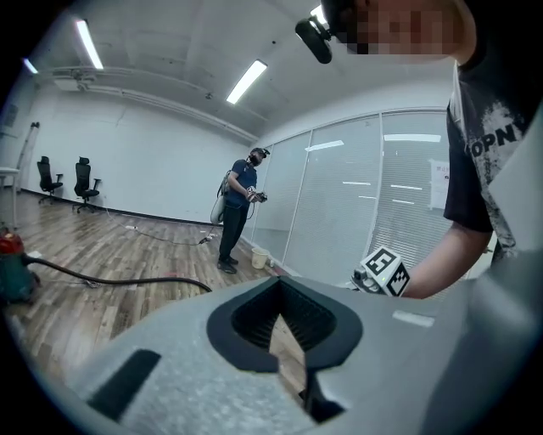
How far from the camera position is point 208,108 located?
2473 millimetres

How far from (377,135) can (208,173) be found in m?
3.658

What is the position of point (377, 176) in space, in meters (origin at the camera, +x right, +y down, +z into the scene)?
(1.112, -0.432, 1.154)

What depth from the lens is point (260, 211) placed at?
2.781 metres

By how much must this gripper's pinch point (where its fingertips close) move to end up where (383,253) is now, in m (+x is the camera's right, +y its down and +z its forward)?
(0.200, 0.020, 0.092)

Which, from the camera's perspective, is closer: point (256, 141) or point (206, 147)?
point (206, 147)

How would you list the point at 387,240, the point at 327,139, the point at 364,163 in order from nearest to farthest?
the point at 387,240, the point at 364,163, the point at 327,139

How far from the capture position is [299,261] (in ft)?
5.984

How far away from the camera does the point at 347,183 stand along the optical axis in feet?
4.700

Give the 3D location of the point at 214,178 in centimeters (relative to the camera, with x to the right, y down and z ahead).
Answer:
(-170.2, -102.7, 328.4)

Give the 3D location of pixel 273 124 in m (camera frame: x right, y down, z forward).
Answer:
(-0.058, -2.398, 2.956)

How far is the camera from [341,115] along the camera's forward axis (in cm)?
152.6

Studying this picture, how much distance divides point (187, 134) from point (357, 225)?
407.4 centimetres

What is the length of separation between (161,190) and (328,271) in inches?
151.23

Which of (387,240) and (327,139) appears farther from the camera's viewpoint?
(327,139)

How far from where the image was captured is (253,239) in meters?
2.851

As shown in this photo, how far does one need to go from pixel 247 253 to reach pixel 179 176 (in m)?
2.578

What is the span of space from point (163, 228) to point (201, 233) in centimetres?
83.0

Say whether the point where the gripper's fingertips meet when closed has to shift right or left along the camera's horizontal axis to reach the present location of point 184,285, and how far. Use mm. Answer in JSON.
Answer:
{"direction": "left", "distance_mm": 903}

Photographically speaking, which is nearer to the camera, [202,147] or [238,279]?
[238,279]

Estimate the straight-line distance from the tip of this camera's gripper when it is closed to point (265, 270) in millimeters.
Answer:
1909

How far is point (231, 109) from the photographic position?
2817 mm

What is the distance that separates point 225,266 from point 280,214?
49.16 inches

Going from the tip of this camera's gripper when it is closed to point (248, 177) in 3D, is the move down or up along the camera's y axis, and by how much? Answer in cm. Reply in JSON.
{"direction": "up", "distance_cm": 55.3}

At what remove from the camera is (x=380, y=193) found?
3.694 ft

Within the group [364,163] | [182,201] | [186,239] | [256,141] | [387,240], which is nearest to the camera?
[387,240]

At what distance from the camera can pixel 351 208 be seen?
136.0cm
